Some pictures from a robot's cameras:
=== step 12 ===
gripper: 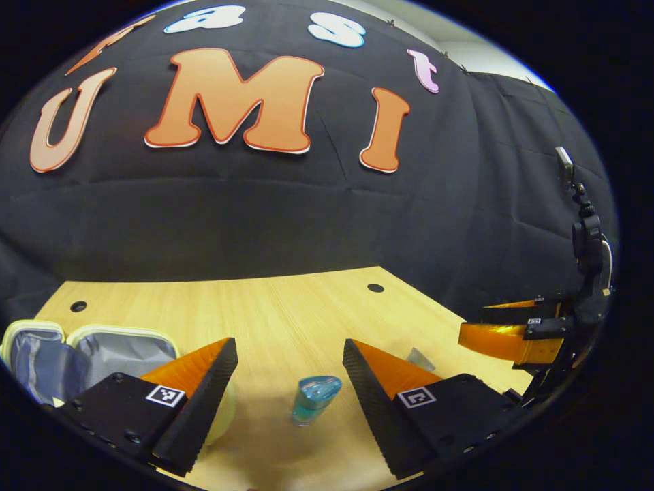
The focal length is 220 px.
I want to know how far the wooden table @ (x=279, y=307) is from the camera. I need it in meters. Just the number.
0.488
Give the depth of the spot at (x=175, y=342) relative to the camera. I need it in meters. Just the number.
0.301
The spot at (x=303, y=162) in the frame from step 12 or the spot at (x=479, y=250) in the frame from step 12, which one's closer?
spot at (x=303, y=162) in the frame from step 12
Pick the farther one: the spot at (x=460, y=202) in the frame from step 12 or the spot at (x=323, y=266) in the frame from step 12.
spot at (x=460, y=202) in the frame from step 12
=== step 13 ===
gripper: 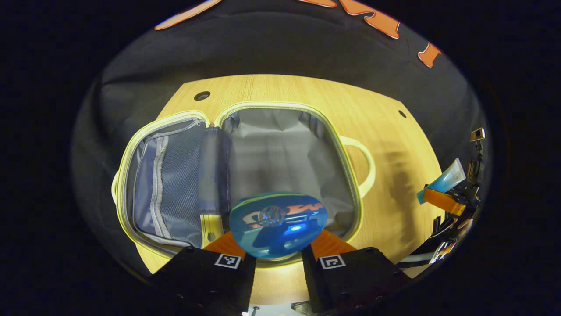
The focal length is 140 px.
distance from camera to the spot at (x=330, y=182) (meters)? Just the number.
0.248
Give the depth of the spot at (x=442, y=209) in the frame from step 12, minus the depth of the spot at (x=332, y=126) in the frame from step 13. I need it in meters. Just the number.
0.547
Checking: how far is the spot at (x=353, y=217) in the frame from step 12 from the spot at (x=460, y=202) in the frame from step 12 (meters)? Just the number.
0.535
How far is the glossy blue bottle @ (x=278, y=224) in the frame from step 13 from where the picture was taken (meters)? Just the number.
0.079
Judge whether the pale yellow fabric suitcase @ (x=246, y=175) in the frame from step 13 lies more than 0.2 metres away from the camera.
yes
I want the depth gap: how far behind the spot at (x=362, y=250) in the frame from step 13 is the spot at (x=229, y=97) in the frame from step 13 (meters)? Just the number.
0.314
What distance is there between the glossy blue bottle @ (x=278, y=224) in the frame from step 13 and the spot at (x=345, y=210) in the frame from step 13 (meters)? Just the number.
0.178
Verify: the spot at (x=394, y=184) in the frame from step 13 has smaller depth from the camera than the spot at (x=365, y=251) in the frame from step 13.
no
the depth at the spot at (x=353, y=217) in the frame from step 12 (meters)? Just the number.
0.642
